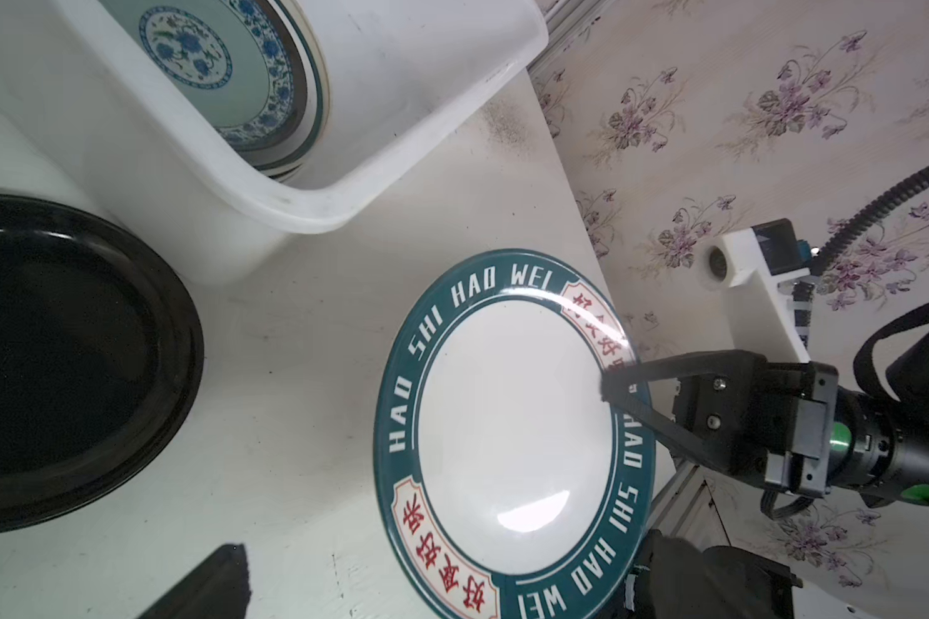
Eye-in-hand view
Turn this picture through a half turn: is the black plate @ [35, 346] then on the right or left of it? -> right
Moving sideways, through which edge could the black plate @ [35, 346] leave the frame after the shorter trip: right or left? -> left
